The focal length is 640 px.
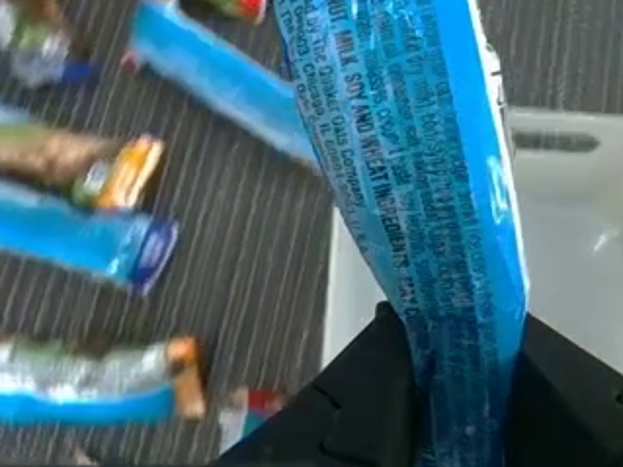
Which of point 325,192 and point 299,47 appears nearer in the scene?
point 299,47

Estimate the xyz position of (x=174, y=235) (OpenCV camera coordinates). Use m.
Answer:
(-0.060, 0.001, 0.297)

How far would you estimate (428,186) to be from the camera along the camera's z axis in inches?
3.14

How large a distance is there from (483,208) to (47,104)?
0.293 meters

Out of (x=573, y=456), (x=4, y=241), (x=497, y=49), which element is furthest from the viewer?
(x=497, y=49)

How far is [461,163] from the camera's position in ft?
0.254

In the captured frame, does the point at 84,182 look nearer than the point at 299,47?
No

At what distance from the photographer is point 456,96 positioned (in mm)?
76

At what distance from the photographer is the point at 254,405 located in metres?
0.280

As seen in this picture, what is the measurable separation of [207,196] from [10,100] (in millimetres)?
108

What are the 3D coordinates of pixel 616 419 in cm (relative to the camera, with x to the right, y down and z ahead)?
(3.2, 2.0, 6.3)

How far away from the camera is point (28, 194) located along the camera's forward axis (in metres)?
0.294

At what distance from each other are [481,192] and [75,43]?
296mm

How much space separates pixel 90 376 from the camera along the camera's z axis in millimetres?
267

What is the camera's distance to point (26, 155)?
293mm

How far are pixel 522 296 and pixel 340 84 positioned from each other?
3.6 centimetres

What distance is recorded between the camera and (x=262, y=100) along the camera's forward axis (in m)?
0.286

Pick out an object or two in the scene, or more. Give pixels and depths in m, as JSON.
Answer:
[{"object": "wrapper", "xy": [454, 339], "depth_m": 0.083}, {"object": "blue granola bar", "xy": [405, 112], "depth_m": 0.078}]
